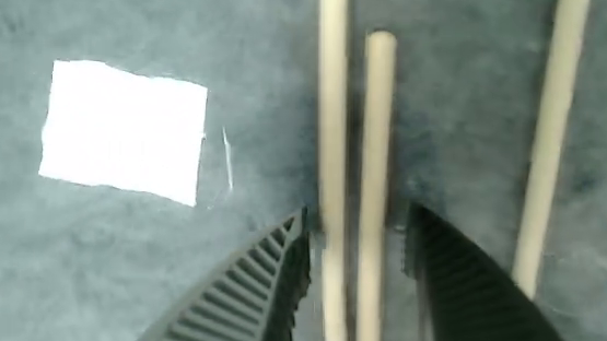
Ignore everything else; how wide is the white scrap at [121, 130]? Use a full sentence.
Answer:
From the image, the width of the white scrap at [121, 130] is estimated at 3.3 centimetres.
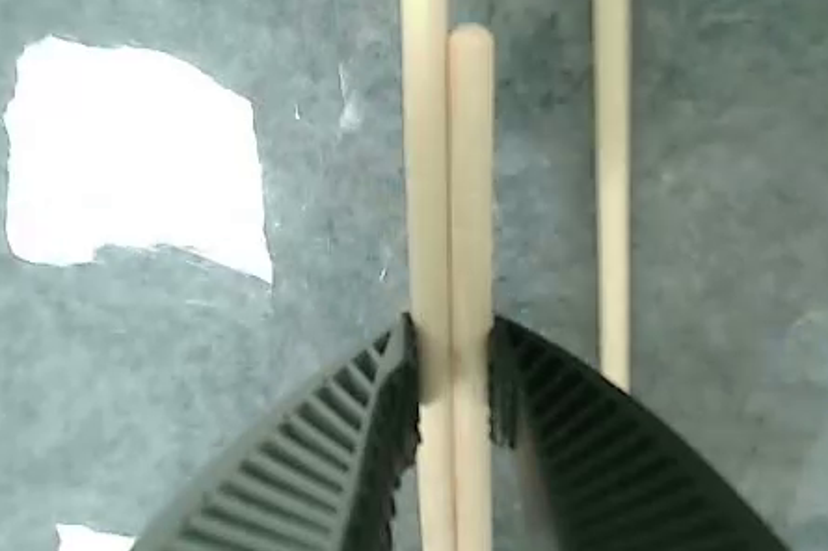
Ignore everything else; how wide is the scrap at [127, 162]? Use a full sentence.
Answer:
From the image, the width of the scrap at [127, 162] is estimated at 4.6 centimetres.
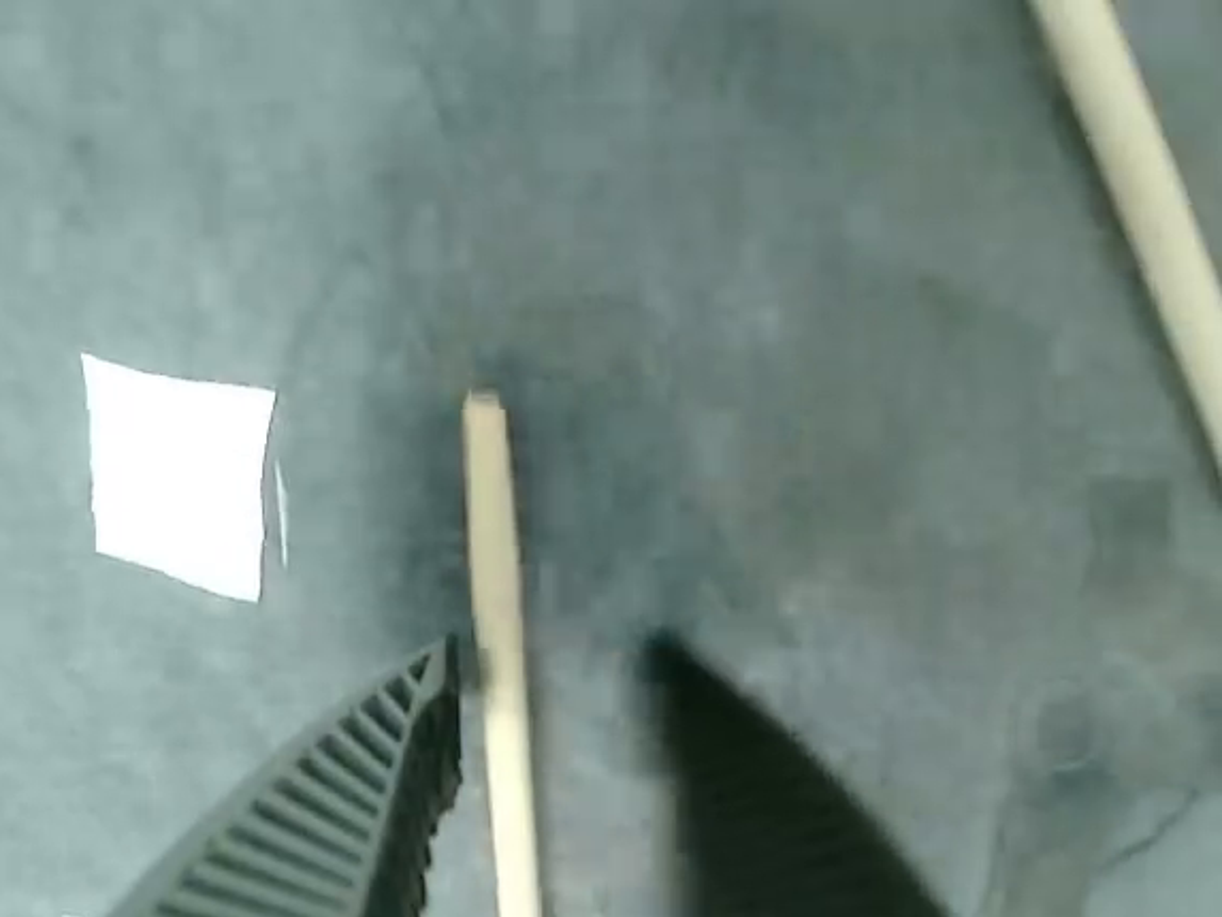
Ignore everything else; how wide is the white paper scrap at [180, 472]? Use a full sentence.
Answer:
From the image, the width of the white paper scrap at [180, 472] is estimated at 2.0 centimetres.
